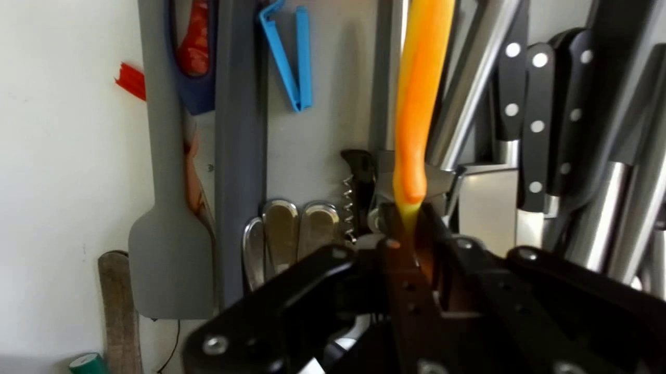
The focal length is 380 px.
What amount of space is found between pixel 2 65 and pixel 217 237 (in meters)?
0.175

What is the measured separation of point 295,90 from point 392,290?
0.512 ft

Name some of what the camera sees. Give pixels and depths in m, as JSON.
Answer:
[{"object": "corkscrew", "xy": [358, 179], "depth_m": 0.246}]

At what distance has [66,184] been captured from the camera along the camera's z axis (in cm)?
26.6

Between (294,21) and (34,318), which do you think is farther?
(34,318)

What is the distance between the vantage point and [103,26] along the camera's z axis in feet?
0.768

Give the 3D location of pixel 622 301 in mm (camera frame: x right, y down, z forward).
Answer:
(74, 29, 98)

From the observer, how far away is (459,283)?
4.45 inches

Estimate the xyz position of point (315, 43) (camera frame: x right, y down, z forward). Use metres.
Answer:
(-0.012, -0.086, 0.226)

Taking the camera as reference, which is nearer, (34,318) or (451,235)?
(451,235)

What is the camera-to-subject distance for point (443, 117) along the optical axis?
0.202m

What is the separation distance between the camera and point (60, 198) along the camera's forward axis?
0.270 meters

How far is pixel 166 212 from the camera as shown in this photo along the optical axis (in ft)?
0.837

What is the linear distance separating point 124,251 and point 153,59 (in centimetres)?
14.3

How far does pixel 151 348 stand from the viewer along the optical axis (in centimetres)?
30.7

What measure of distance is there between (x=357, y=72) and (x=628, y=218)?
0.641 feet

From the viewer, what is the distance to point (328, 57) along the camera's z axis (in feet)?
0.750

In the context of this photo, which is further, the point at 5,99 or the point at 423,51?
the point at 5,99
